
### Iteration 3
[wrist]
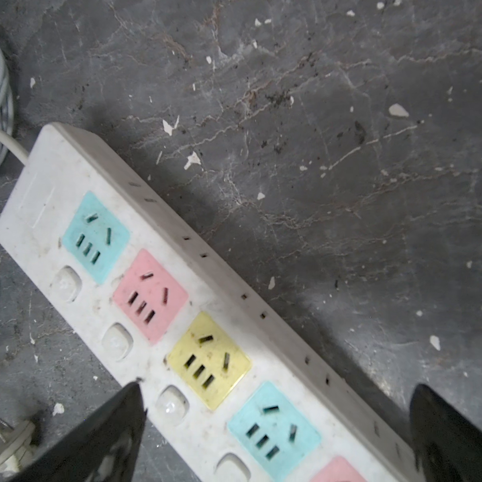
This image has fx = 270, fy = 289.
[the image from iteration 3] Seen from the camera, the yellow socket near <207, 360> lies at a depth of 13 centimeters.

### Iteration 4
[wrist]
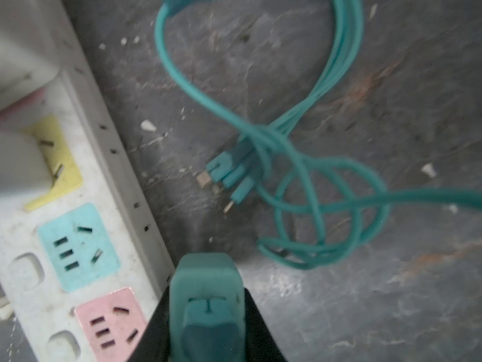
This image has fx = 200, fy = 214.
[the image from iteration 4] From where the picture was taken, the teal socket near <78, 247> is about 10 centimeters away.
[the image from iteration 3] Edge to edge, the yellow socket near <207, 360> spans 3 centimeters.
